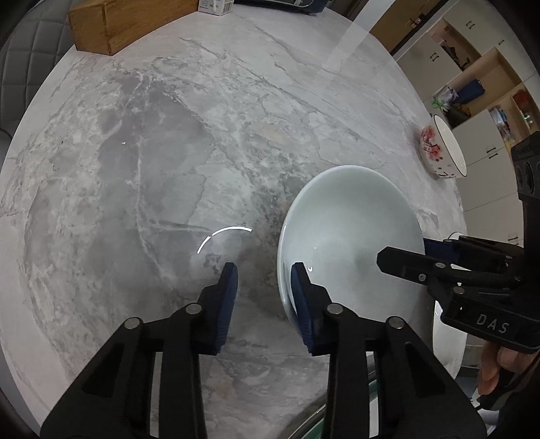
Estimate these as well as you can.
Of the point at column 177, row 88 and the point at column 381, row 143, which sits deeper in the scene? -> point at column 381, row 143
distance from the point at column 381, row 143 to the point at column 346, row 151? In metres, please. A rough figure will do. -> 0.08
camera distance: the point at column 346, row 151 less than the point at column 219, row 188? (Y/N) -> N
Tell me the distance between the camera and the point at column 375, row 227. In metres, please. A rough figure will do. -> 0.16
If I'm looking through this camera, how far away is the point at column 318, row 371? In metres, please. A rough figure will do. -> 0.16
